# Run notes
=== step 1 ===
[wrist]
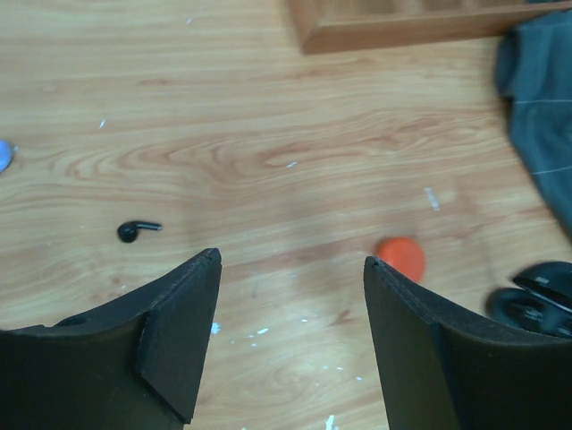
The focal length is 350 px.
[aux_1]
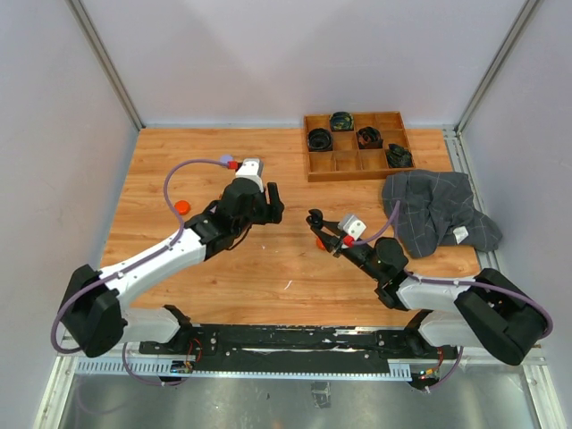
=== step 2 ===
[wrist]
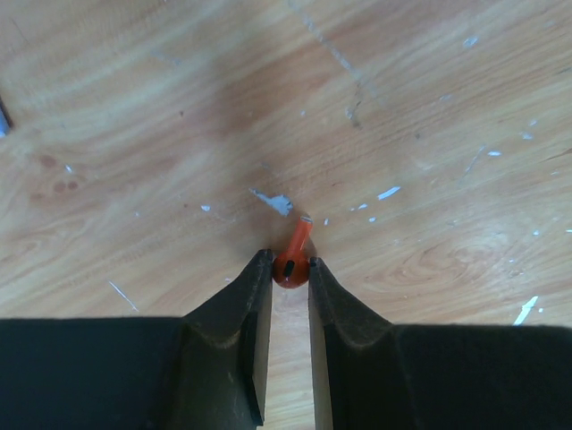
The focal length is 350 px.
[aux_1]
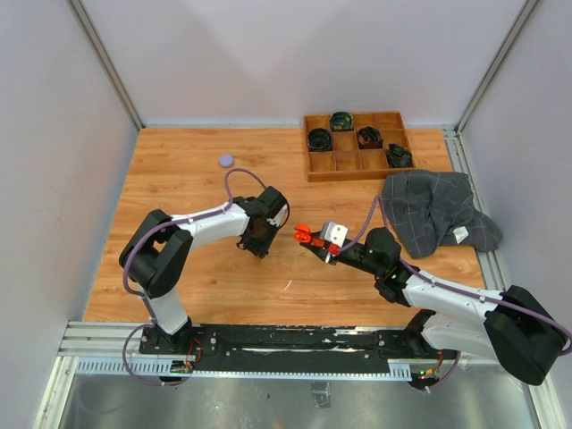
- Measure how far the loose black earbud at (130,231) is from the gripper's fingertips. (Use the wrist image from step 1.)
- About 17.6 cm
